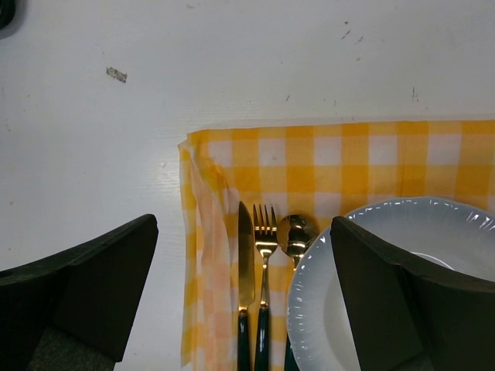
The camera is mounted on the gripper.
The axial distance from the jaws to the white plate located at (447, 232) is 5 cm.
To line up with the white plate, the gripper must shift right.
